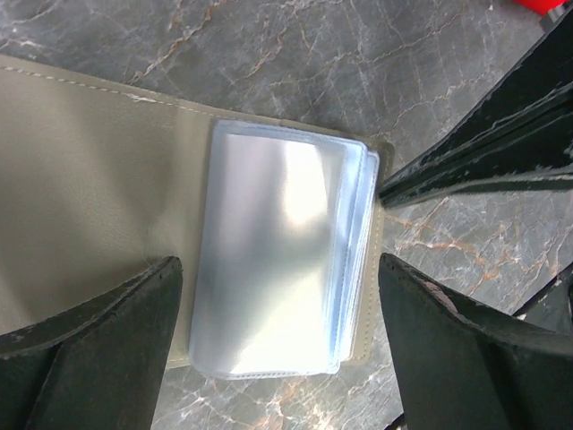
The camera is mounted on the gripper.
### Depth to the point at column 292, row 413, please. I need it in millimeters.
190 mm

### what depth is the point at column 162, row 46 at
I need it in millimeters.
140 mm

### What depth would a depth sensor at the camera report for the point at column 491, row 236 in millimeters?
244 mm

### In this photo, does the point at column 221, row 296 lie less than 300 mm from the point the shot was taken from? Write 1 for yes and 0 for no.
1

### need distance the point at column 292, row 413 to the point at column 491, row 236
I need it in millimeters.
162 mm

